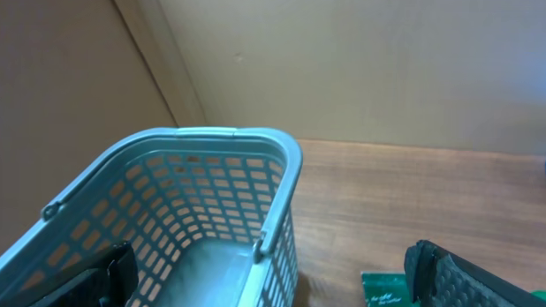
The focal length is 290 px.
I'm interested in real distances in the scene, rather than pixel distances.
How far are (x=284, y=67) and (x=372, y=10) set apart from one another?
0.231 m

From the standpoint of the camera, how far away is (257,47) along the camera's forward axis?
2.241 ft

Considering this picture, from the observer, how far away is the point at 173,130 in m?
0.409

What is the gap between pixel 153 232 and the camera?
479 millimetres

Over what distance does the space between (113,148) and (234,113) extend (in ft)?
1.625

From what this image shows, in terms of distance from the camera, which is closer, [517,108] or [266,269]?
[266,269]

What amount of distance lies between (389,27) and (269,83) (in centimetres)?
30.9

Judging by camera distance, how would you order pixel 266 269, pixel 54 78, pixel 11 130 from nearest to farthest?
1. pixel 266 269
2. pixel 11 130
3. pixel 54 78

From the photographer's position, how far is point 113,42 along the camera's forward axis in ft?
2.034

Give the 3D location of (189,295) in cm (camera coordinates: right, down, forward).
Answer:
(-14.3, 24.5, 49.0)

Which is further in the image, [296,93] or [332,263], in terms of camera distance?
[296,93]

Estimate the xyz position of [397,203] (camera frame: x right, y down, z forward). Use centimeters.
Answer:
(25.3, 10.2, 57.9)

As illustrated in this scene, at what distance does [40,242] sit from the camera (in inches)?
11.93

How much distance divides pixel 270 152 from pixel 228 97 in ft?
1.653

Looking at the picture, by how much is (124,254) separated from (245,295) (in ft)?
0.510

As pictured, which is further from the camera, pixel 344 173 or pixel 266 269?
pixel 344 173

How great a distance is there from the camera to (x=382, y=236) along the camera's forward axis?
0.530 metres

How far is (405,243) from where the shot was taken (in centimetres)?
51.1

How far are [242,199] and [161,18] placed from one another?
1.775 ft

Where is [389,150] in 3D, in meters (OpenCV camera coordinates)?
(0.286, -0.008, 0.703)

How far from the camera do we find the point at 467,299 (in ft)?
0.227

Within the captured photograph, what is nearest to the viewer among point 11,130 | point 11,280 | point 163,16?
point 11,280

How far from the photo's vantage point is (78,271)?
72 millimetres
